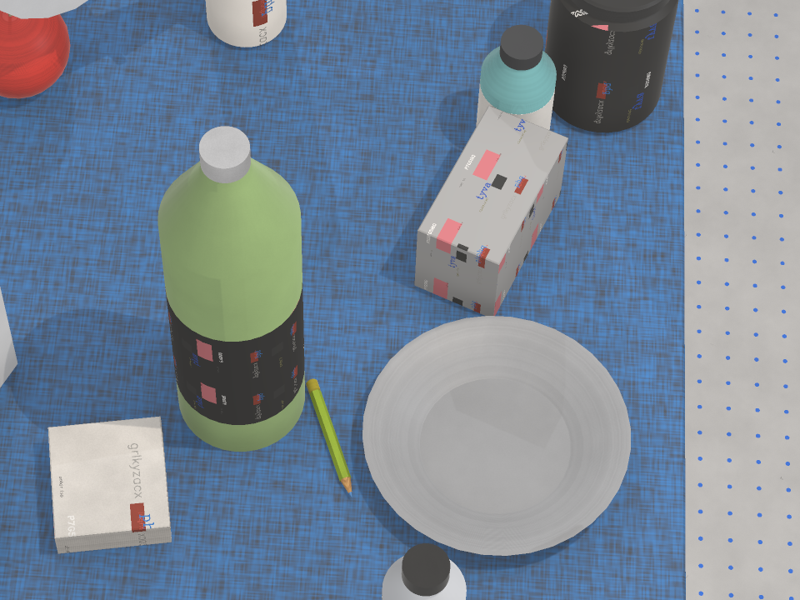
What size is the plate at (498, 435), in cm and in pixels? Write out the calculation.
Actual size: about 18.2 cm
Edges: (362, 435), (630, 435)
Size in pixels = 630 - 362 = 268 px
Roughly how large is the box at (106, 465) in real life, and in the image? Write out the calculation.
Actual size: about 8.6 cm
Edges: (103, 422), (113, 547)
Size in pixels = sqrt((113 - 103)^2 + (547 - 422)^2) = 125 px
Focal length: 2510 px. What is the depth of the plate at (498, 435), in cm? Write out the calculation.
Distance from the camera = focal length * actual size / size in pixels = 2510 * 18.2 / 268 = 170.5 cm
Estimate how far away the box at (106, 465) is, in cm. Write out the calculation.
Distance from the camera = focal length * actual size / size in pixels = 2510 * 8.6 / 125 = 172.7 cm
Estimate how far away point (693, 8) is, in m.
2.847
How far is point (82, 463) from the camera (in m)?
1.688
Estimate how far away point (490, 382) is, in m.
1.751
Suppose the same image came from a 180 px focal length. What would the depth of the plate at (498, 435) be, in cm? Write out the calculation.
Distance from the camera = focal length * actual size / size in pixels = 180 * 18.2 / 268 = 12.2 cm
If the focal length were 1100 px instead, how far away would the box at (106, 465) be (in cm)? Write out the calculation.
Distance from the camera = focal length * actual size / size in pixels = 1100 * 8.6 / 125 = 75.7 cm
